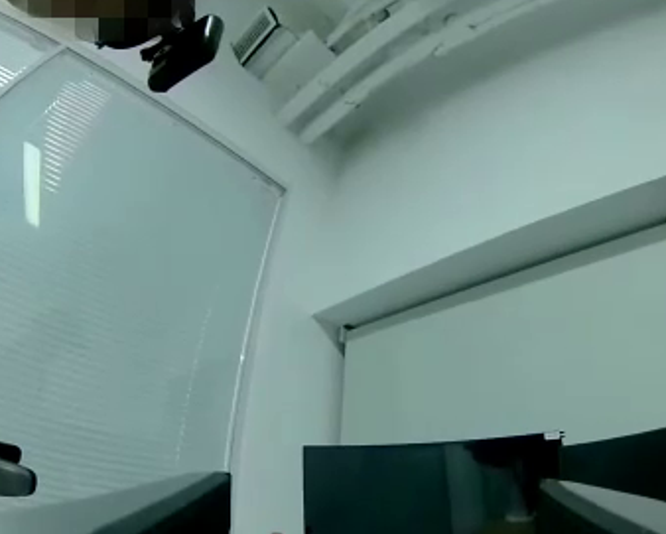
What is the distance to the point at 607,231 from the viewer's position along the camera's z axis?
25.69 inches

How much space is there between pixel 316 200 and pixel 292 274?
50.2cm

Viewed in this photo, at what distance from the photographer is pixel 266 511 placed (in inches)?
29.15

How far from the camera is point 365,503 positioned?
479 millimetres

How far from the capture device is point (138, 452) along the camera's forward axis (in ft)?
2.117

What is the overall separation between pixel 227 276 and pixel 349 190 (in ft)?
2.648

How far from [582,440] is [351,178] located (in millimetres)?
1542

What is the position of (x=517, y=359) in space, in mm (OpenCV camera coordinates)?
(507, 238, 694)

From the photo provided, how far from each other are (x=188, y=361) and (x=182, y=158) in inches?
30.47

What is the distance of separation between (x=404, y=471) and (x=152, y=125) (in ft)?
4.645

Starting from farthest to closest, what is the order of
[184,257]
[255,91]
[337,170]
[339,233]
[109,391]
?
1. [337,170]
2. [255,91]
3. [339,233]
4. [184,257]
5. [109,391]

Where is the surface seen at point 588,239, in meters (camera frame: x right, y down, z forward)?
(0.722, -0.119, 0.692)

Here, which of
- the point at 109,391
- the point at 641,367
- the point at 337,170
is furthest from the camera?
the point at 337,170

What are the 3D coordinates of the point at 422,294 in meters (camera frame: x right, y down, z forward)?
(0.317, 0.092, 1.028)

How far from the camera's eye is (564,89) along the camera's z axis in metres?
0.877

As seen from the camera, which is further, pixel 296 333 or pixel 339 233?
pixel 339 233

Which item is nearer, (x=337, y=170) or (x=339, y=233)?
(x=339, y=233)

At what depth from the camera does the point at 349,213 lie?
145.7 cm

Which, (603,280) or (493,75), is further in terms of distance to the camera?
(493,75)

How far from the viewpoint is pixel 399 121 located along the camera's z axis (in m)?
1.628

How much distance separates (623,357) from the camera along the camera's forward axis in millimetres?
491

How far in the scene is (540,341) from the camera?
0.671m

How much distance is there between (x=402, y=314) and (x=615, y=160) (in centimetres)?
85.3
